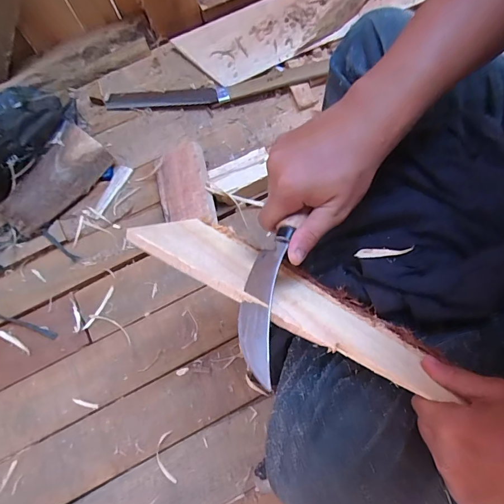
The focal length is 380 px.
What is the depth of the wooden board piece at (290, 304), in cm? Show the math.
Edge pixels: (145, 225), (458, 400)
Physical span ≈ 30.0 cm
Span in the image = √((458 - 145)² + (400 - 225)²) = 359 px
Distance from the camera = focal length · physical span / span in the image = 380 · 30.0 / 359 = 31.8 cm
